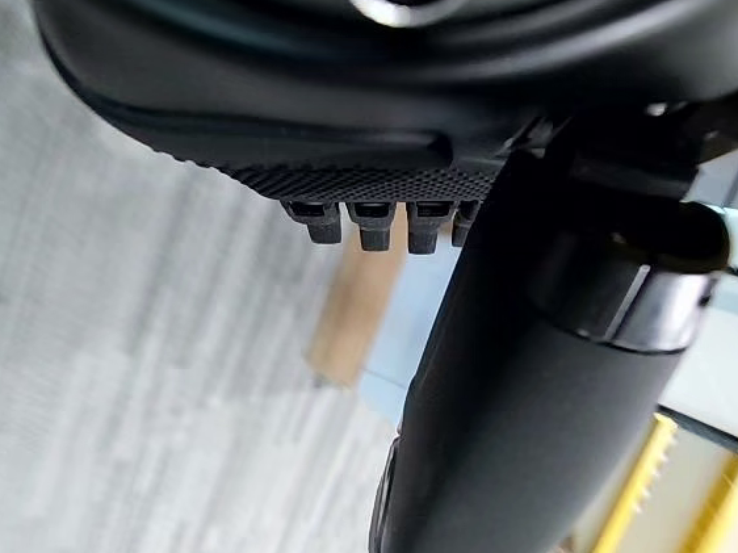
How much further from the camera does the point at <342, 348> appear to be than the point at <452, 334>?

Roughly 917 millimeters

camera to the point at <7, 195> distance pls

Roughly 555 millimeters

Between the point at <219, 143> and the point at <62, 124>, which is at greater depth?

The point at <62, 124>

